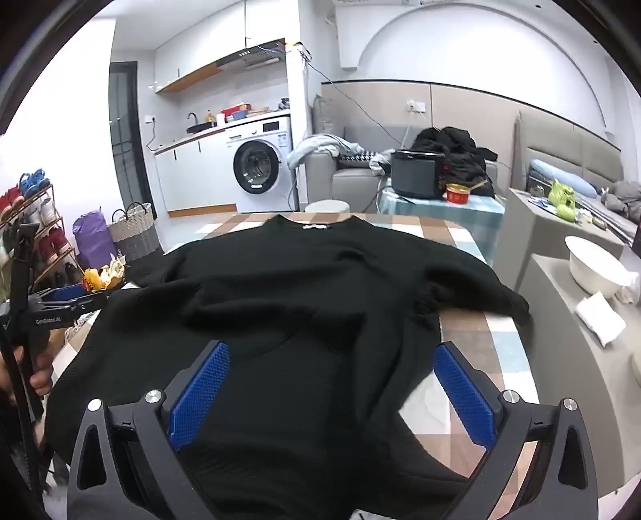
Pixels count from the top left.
* **the spot at x=212, y=177 camera range (cm):** 219.3
* **estimated 3D distance, the spot at x=212, y=177 to the spot at x=160, y=315 (cm):** 238.2
* **far object the spot at x=160, y=315 vs the spot at x=159, y=221:** spot at x=159, y=221
* **estimated 3D distance, the spot at x=311, y=290 to the spot at x=159, y=221 (cm):** 305.7
* **range to the spot at x=311, y=290 (cm):** 32.5
